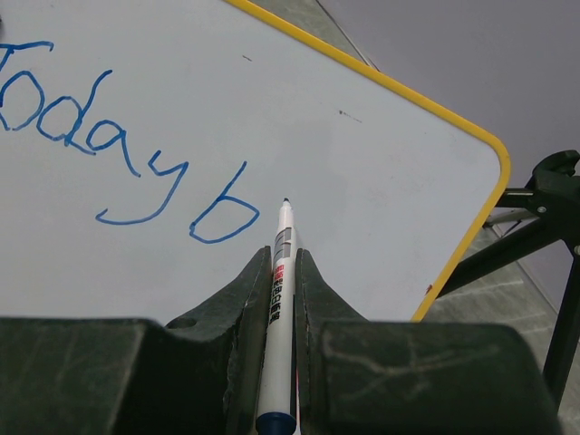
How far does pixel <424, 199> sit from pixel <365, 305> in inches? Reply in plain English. Somewhere around 3.2 inches.
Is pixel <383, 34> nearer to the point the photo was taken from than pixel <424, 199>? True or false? false
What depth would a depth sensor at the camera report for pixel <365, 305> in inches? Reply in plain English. That's 9.5 inches.
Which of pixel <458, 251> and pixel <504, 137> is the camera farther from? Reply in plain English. Pixel <504, 137> is more distant.
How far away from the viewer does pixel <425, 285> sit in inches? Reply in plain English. 9.4 inches or so.
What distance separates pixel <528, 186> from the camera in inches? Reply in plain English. Close to 8.8 inches.
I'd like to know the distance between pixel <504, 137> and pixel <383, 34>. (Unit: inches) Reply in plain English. Around 10.4 inches, point to point.
